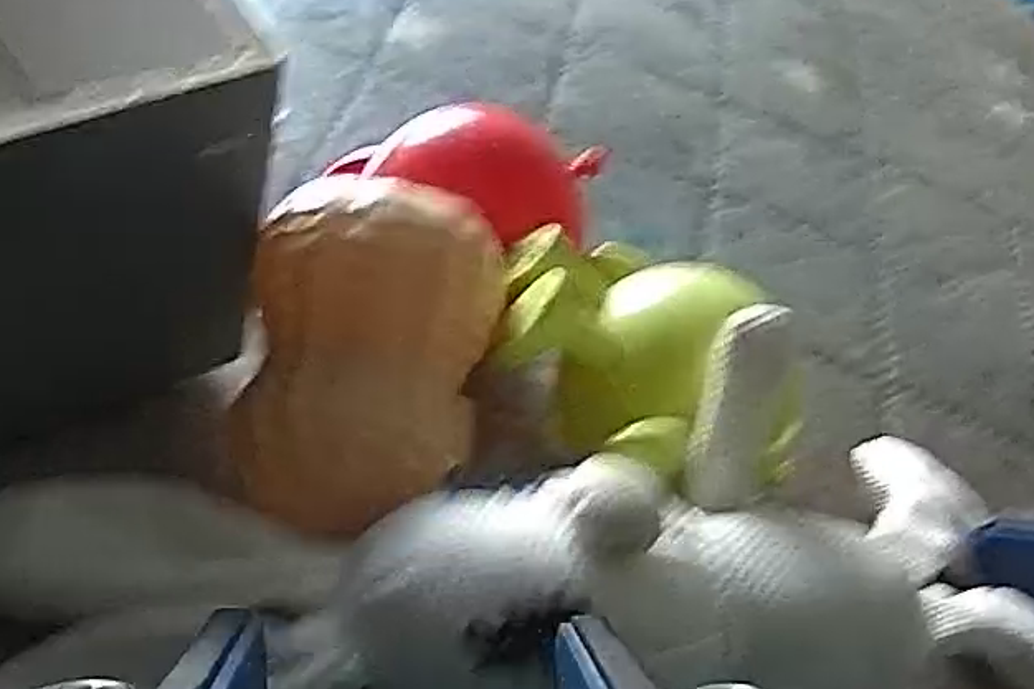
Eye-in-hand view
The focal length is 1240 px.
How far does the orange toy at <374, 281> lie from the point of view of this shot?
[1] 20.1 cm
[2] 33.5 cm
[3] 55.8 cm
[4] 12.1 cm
1

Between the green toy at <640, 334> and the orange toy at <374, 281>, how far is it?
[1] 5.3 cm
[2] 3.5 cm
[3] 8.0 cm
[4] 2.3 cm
1

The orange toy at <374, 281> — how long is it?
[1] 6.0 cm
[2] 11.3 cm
1

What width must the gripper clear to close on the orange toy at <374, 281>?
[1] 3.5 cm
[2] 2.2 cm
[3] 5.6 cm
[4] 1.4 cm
1

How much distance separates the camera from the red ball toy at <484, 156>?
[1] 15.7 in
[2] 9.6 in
2

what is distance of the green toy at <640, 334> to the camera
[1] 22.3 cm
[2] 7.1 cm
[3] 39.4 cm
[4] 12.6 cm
1

